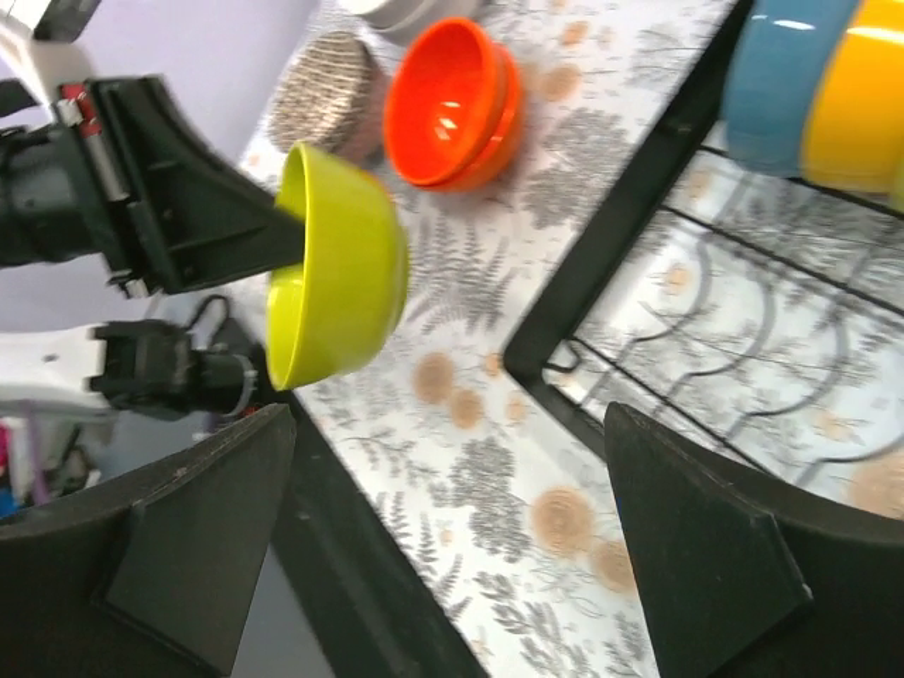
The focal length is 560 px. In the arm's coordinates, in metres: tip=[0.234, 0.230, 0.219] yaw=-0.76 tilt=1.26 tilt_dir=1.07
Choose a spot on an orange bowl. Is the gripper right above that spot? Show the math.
Orange bowl: at (447, 95)
Spot straight below the gripper: (685, 464)
Error right in the image ≈ -0.125 m
Error up in the image ≈ 0.274 m
Image right, in the arm's axes = (cos(yaw), sin(yaw)) = (cos(-0.76), sin(-0.76)) = (0.725, -0.689)
Image up, in the arm's axes = (-sin(yaw), cos(yaw)) = (0.689, 0.725)
Move = error right × image right + error up × image up = -0.125 × (0.725, -0.689) + 0.274 × (0.689, 0.725) = (0.098, 0.285) m
Target = tip + move = (0.234, 0.230) + (0.098, 0.285) = (0.332, 0.515) m
Length of the move = √(0.098² + 0.285²) = 0.301 m
Lined up (within 0.02 m)? 0.301 ≥ 0.02, so no
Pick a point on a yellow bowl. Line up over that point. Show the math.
Yellow bowl: at (334, 304)
Spot straight below the gripper: (685, 464)
Error right in the image ≈ -0.067 m
Error up in the image ≈ 0.052 m
Image right, in the arm's axes = (cos(yaw), sin(yaw)) = (cos(-0.76), sin(-0.76)) = (0.725, -0.689)
Image up, in the arm's axes = (-sin(yaw), cos(yaw)) = (0.689, 0.725)
Move = error right × image right + error up × image up = -0.067 × (0.725, -0.689) + 0.052 × (0.689, 0.725) = (-0.013, 0.084) m
Target = tip + move = (0.234, 0.230) + (-0.013, 0.084) = (0.221, 0.314) m
Length of the move = √((-0.013)² + 0.084²) = 0.085 m
Lined up before the move (within 0.02 m)? 0.085 ≥ 0.02, so no
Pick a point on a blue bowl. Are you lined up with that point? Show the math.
Blue bowl: at (788, 38)
Spot straight below the gripper: (685, 464)
Error right in the image ≈ 0.088 m
Error up in the image ≈ 0.141 m
Image right, in the arm's axes = (cos(yaw), sin(yaw)) = (cos(-0.76), sin(-0.76)) = (0.725, -0.689)
Image up, in the arm's axes = (-sin(yaw), cos(yaw)) = (0.689, 0.725)
Move = error right × image right + error up × image up = 0.088 × (0.725, -0.689) + 0.141 × (0.689, 0.725) = (0.161, 0.042) m
Target = tip + move = (0.234, 0.230) + (0.161, 0.042) = (0.395, 0.272) m
Length of the move = √(0.161² + 0.042²) = 0.166 m
Lined up (within 0.02 m)? 0.166 ≥ 0.02, so no
